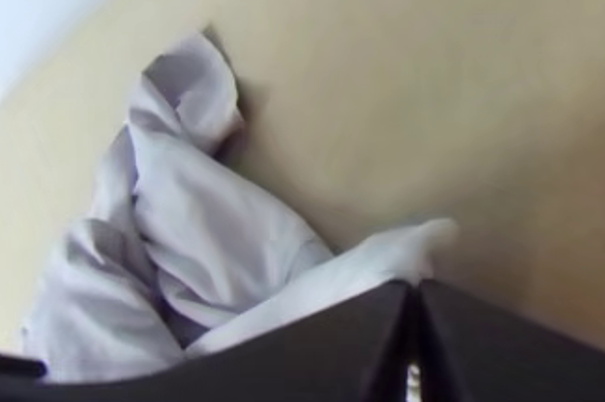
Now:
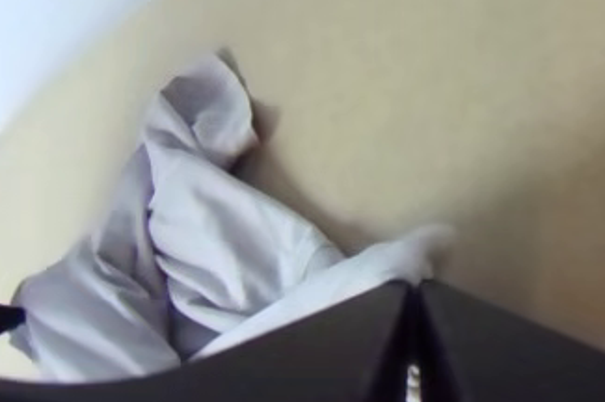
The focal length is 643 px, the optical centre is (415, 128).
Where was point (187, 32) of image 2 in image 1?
[171, 9]
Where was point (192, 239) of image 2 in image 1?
[178, 227]
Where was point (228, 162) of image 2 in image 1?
[212, 146]
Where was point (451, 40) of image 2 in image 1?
[440, 13]
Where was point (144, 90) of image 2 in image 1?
[127, 70]
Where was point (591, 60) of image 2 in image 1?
[587, 34]
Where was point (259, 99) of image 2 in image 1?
[245, 78]
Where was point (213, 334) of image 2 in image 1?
[202, 328]
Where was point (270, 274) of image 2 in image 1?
[256, 267]
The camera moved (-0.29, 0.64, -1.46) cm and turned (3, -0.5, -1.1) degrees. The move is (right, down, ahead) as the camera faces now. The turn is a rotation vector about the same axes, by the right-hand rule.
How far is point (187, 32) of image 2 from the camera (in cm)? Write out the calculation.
In image 1: (171, 9)
Lens distortion: too large to triangulate
Depth ≈ 56.2 cm
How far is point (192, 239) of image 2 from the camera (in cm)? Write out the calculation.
In image 1: (178, 227)
Lens distortion: too large to triangulate
Depth ≈ 40.1 cm
